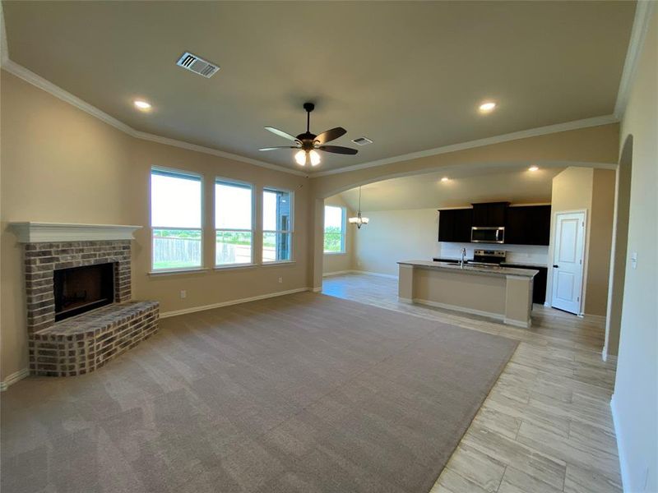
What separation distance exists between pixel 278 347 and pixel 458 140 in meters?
4.11

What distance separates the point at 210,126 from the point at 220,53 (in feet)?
6.09

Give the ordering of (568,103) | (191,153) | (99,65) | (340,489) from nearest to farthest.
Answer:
(340,489), (99,65), (568,103), (191,153)

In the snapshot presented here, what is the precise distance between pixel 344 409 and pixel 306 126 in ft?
11.7

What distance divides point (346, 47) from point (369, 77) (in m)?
0.50

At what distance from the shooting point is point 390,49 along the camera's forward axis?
2.21 m

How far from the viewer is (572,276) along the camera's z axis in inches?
219

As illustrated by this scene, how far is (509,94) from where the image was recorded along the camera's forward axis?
2.85m

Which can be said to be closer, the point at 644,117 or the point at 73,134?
the point at 644,117

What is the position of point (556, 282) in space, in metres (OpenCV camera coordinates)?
(5.01, 0.79, 5.92)

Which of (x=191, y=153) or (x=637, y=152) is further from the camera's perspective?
(x=191, y=153)

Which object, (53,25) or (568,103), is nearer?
(53,25)

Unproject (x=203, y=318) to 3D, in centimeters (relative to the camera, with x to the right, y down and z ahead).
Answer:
(-214, 123, 459)

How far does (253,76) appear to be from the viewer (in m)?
2.64

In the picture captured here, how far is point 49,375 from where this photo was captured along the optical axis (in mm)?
2725

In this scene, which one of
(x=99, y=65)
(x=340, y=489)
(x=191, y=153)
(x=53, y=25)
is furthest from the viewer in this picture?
(x=191, y=153)

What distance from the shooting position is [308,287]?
23.4ft

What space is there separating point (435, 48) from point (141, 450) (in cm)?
371

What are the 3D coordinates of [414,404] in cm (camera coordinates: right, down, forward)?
(76, 141, 240)

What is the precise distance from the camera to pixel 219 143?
471 cm

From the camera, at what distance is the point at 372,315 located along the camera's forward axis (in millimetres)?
5012

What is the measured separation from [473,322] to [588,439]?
8.89 feet

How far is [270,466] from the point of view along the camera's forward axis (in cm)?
174
